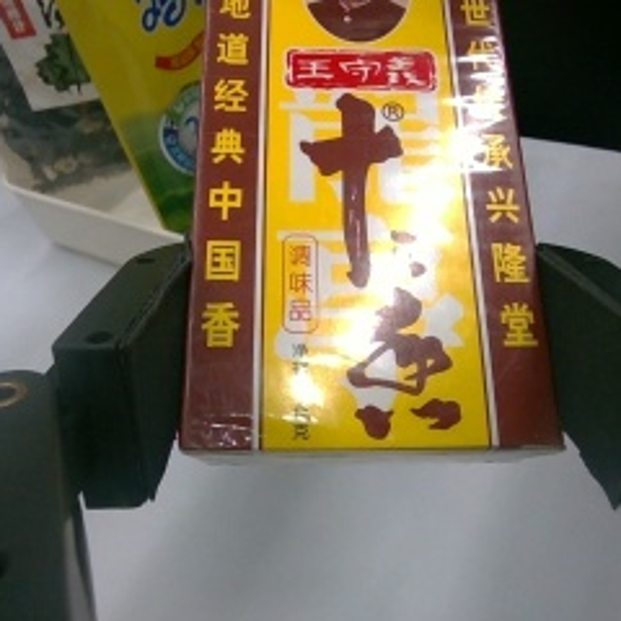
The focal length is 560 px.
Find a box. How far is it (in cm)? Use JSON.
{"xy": [368, 345], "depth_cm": 8.2}
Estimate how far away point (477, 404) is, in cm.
8.0
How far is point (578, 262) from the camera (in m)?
0.085
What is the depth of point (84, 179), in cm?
33.5
